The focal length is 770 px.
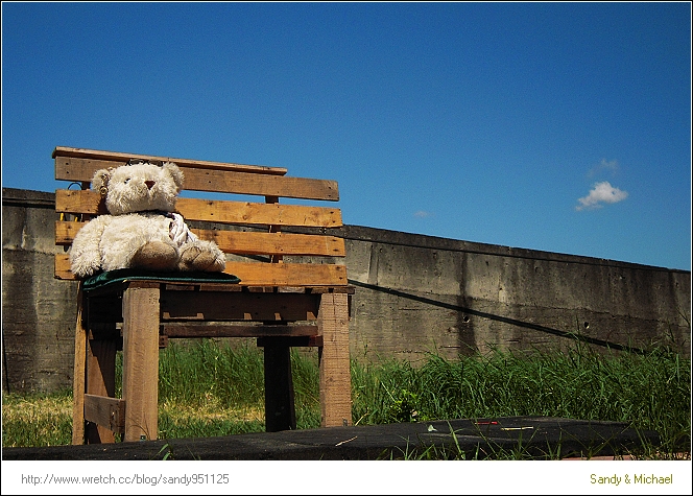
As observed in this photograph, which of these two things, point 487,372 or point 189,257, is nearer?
point 189,257

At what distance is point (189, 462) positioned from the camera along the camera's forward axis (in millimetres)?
2510

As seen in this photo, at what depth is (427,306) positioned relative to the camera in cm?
822

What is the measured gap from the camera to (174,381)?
6.19 meters

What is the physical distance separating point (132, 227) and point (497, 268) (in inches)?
221

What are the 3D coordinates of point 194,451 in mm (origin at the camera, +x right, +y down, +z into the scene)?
(-539, 723, 2730)

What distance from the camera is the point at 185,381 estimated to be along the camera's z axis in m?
6.19

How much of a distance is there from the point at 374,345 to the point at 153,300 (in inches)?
169

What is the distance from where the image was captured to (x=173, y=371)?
20.6 feet

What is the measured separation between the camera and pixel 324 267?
491 centimetres

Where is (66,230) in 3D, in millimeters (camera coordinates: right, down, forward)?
(-1591, -101, 4363)

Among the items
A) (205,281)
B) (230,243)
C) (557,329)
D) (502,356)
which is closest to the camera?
(205,281)

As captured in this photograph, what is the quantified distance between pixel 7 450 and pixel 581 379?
11.1 ft

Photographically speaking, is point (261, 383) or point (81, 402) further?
point (261, 383)

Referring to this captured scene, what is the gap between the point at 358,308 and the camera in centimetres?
774

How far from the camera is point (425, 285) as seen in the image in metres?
8.27

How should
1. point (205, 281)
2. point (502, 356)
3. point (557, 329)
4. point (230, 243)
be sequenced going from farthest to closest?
point (557, 329), point (502, 356), point (230, 243), point (205, 281)

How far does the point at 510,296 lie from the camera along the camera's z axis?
8.88 m

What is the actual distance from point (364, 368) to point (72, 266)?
3.49 metres

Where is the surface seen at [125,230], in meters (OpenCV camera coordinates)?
(-1.15, -0.09, 4.01)

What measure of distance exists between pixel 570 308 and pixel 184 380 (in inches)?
199

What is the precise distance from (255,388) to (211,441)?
10.4ft

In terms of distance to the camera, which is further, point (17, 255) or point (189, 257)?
point (17, 255)
